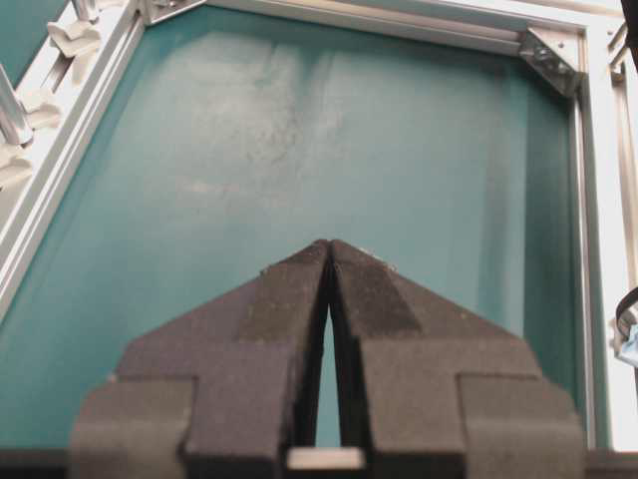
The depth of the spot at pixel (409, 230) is 29.6 cm.
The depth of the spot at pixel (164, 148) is 31.3 cm.
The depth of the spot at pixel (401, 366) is 7.6 cm.
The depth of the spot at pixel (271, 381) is 7.3 cm.
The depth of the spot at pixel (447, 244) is 29.3 cm.
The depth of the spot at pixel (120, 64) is 32.8 cm.
